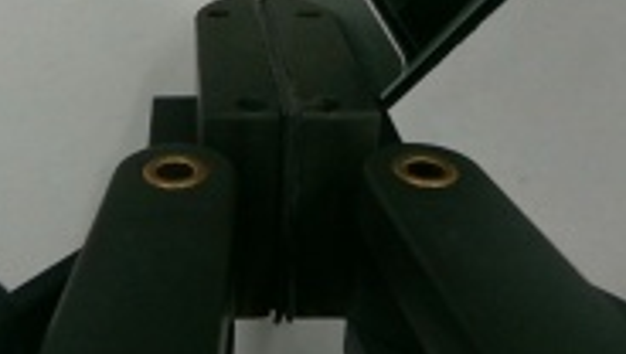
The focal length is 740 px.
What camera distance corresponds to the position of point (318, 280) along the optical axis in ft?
0.286

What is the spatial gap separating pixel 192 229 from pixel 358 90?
28mm

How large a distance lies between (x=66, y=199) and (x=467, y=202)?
0.058 m

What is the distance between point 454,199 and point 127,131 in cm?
5.3

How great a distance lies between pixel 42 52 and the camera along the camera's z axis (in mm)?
108

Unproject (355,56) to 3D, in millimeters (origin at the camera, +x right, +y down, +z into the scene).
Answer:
(6, -16, 100)

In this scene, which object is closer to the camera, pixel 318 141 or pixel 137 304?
pixel 137 304

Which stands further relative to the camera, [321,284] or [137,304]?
[321,284]

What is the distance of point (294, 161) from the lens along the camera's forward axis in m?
0.082

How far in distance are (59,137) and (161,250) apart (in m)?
0.049

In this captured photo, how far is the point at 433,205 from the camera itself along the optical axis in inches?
2.85

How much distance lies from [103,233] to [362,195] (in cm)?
2.6

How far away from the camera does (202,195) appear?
7.1 cm

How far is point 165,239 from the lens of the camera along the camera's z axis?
0.065 meters

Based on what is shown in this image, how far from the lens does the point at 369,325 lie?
83mm

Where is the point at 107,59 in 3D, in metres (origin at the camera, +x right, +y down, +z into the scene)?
(-0.032, -0.018, 0.109)

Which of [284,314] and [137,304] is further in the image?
[284,314]

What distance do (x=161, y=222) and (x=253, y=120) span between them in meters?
0.018

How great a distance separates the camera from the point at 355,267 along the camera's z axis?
0.085 metres

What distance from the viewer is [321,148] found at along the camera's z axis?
0.081 m

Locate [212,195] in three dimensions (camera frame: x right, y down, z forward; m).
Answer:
(-0.010, 0.002, 0.071)
